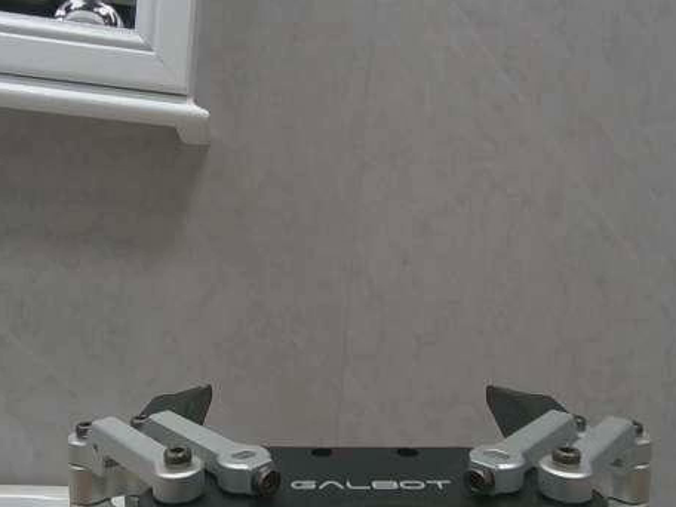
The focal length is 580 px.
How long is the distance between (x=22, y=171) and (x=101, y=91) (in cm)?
15.5

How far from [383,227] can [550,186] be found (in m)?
0.205

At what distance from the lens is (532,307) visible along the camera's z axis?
0.673m

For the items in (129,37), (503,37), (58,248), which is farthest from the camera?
(503,37)

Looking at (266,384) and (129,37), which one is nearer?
(129,37)

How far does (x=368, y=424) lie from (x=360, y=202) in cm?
24.9

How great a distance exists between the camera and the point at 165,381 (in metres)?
0.599

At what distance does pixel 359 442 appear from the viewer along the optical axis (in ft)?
2.123

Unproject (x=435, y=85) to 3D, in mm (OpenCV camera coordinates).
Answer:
(107, -186, 644)

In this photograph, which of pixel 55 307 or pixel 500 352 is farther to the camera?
pixel 500 352

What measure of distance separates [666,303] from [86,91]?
67.7cm

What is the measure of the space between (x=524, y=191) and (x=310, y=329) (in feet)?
0.951

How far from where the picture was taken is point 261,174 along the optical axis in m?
0.611

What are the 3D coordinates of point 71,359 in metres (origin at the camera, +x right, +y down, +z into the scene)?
(-0.272, 0.109, 0.578)

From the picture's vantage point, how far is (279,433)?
2.053 ft

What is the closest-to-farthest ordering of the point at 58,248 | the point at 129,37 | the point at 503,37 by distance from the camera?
1. the point at 129,37
2. the point at 58,248
3. the point at 503,37

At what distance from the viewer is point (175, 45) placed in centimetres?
48.2

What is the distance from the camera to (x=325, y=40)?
0.620 meters

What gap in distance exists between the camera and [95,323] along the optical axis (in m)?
0.582

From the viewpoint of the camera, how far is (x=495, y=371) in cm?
66.8

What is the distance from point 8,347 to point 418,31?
0.544 m

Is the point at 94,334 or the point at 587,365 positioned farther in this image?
the point at 587,365

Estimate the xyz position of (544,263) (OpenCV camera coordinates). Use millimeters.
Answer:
(239, 11, 673)
